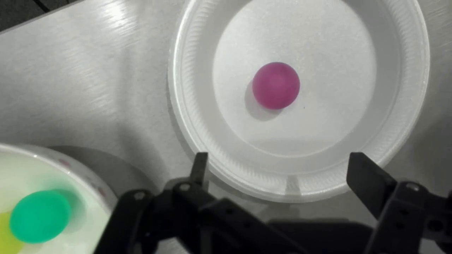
Prompt: how wide would u say the purple ball is
Reply in plain English.
Response: Looks like 3.7 cm.

Prompt: Estimate the distance that separates the purple ball at pixel (275, 80) and the white plate at pixel (352, 42). Reply in plain English.
Response: It's about 9.1 cm.

Prompt: Of the purple ball and the white plate at pixel (352, 42), which one is farther from the camera? Reply in plain English.
Response: The farther one is the white plate.

